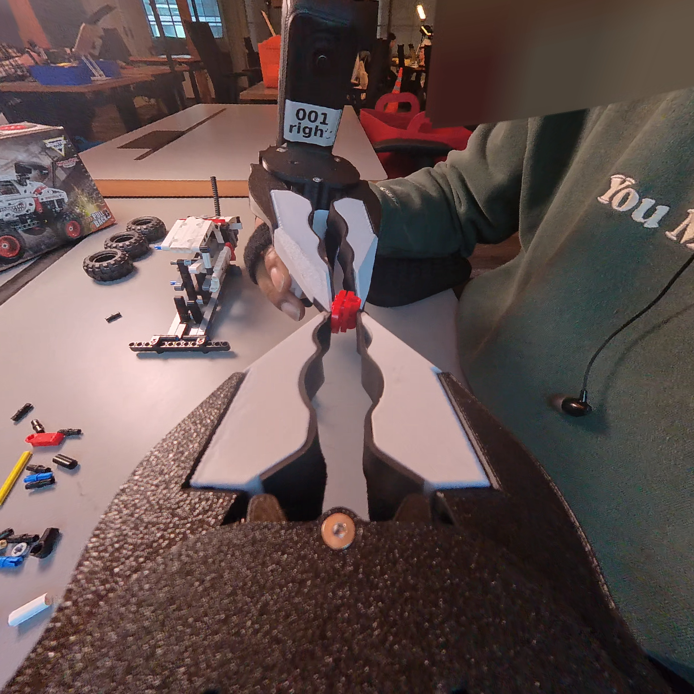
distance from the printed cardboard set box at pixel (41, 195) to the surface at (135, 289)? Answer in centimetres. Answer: 22.1
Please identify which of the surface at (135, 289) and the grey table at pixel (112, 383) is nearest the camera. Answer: grey table at pixel (112, 383)
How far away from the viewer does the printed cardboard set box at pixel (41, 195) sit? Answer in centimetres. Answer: 42.7
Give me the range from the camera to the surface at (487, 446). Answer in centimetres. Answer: 7.2
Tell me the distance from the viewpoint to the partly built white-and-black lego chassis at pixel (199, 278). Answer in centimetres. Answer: 33.6
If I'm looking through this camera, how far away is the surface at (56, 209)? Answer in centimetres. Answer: 44.7
